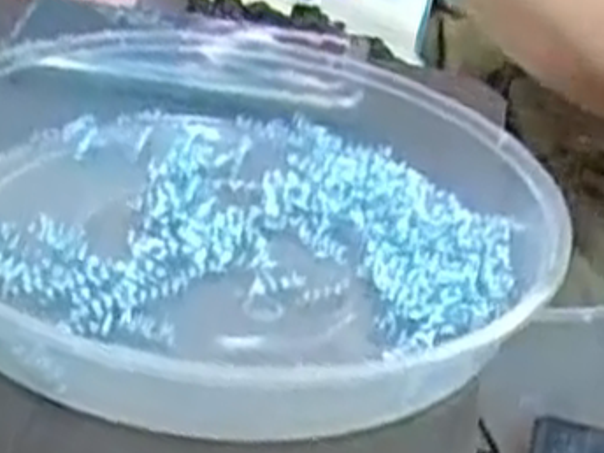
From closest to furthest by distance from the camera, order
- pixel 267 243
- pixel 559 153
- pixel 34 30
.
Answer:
pixel 267 243 < pixel 34 30 < pixel 559 153

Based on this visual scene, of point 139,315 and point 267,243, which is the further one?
point 267,243

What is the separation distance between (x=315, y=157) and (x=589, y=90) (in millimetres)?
302

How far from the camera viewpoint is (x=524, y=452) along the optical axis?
2.443 feet

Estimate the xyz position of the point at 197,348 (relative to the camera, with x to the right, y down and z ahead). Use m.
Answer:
(-0.034, 0.039, 0.421)

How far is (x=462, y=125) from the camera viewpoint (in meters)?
0.533

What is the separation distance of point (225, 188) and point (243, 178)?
0.45 inches

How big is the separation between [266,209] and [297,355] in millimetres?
81

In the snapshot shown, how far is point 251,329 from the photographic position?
1.435 ft

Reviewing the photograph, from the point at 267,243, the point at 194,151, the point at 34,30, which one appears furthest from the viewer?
the point at 34,30

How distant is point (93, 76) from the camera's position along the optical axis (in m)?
0.590

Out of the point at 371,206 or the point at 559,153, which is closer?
the point at 371,206

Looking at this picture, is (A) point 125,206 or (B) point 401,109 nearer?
(A) point 125,206

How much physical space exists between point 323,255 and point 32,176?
11.5 centimetres

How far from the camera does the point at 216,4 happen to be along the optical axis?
38.39 inches

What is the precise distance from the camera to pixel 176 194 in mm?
496

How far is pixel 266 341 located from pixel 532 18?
14.57 inches

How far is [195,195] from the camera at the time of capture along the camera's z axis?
49.7 centimetres

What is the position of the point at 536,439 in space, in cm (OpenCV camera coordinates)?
(13.3, 12.1, 74.3)

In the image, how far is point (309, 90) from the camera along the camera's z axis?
0.577 m

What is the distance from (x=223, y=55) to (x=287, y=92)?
0.036 meters

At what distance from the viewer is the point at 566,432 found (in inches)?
29.12

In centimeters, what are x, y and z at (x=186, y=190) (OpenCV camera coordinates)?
(-4.4, -1.4, 50.0)
